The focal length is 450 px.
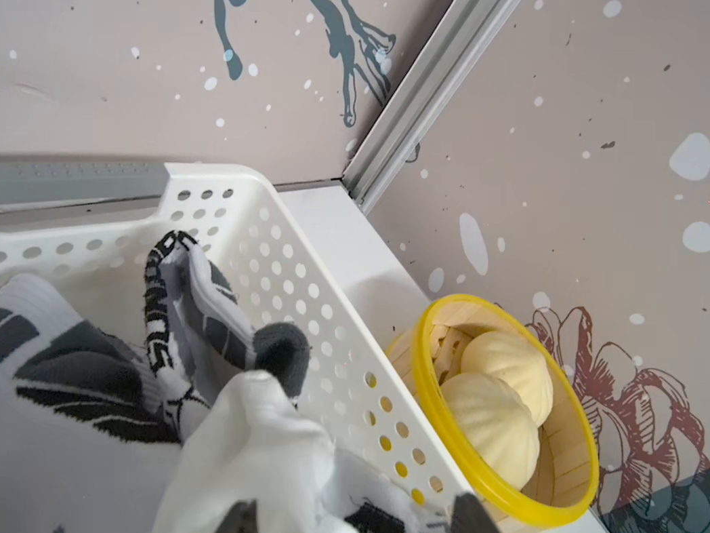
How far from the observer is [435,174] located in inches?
20.43

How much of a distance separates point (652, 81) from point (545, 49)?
94 mm

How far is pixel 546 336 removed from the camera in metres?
0.474

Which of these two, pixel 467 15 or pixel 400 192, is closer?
pixel 467 15

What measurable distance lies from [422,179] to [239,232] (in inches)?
11.01

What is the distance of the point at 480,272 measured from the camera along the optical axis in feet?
1.660

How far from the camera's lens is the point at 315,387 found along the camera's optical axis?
0.284 m

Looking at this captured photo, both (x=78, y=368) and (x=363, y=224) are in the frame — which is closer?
(x=78, y=368)

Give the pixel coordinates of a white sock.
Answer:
[265, 458]

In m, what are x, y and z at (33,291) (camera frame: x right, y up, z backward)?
(-0.145, -0.011, -0.204)

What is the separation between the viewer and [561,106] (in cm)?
42.3

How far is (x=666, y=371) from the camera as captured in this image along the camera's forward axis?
414mm

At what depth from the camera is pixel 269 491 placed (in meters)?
0.126

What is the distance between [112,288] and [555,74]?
404mm

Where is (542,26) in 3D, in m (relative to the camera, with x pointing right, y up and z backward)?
(0.172, 0.208, -0.419)

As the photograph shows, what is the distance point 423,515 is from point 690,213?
0.323m

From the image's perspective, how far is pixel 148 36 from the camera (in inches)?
11.88

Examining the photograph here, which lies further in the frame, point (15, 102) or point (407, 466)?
point (15, 102)
